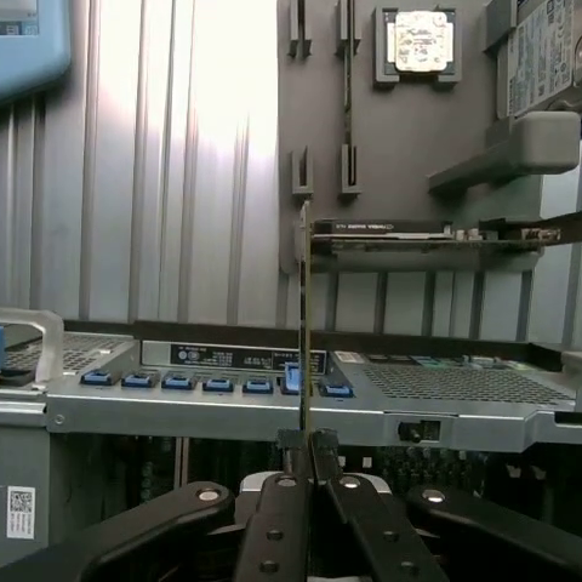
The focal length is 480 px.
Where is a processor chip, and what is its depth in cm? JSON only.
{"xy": [424, 33], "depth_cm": 35.2}
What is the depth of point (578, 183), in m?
0.385
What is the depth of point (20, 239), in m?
0.375
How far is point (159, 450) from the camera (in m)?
0.367
